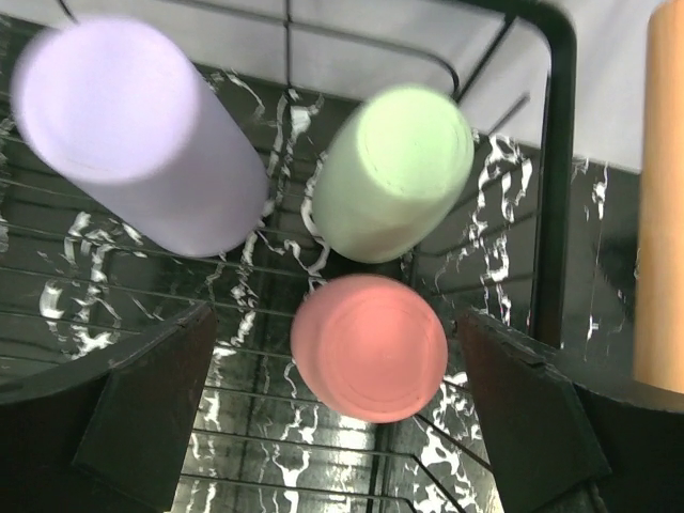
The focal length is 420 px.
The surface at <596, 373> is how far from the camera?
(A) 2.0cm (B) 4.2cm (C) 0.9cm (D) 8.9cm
D
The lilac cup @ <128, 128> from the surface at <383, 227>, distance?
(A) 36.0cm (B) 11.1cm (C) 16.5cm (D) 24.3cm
B
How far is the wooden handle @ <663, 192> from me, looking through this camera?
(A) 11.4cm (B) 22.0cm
A
